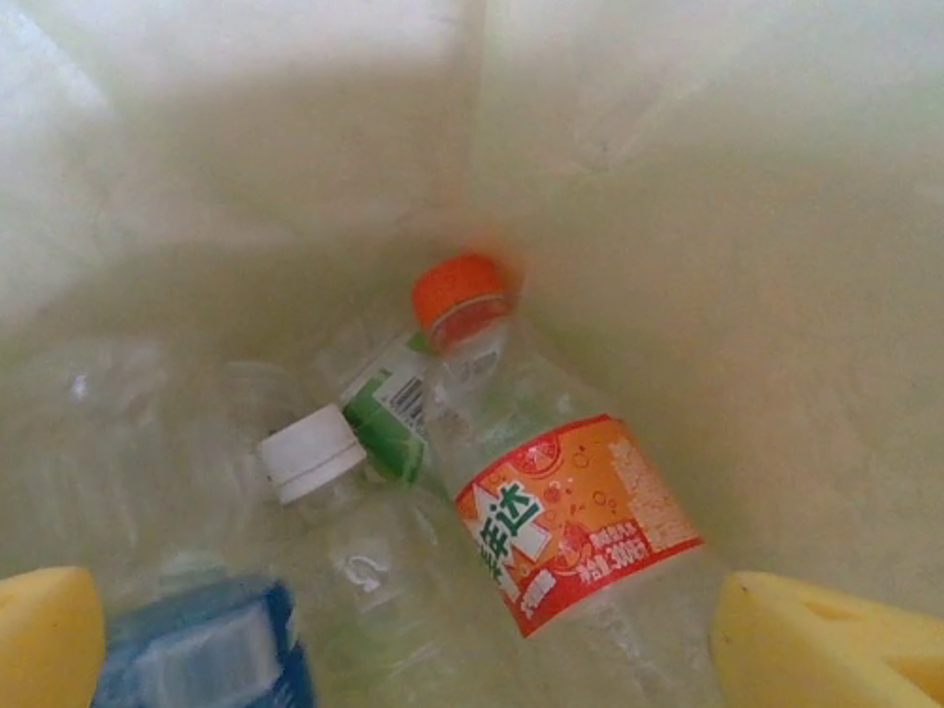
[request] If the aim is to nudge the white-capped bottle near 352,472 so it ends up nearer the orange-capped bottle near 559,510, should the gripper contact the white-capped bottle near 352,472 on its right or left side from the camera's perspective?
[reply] Left
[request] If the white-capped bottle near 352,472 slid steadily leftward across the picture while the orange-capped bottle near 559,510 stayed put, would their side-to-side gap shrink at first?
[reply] No
